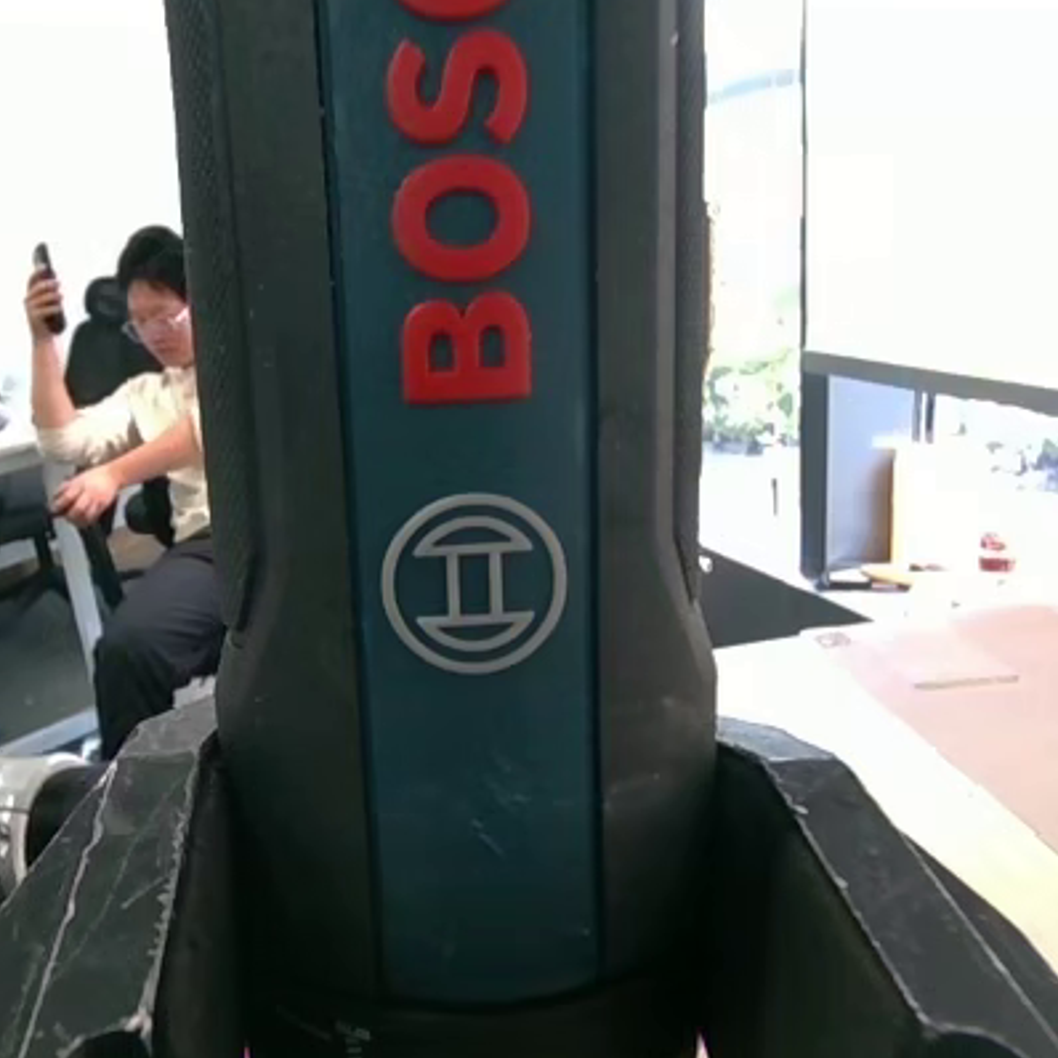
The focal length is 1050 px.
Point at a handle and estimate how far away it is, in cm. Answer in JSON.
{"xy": [463, 517], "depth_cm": 6.6}
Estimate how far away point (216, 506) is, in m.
0.07
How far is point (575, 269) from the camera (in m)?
0.06
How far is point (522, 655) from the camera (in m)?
0.07
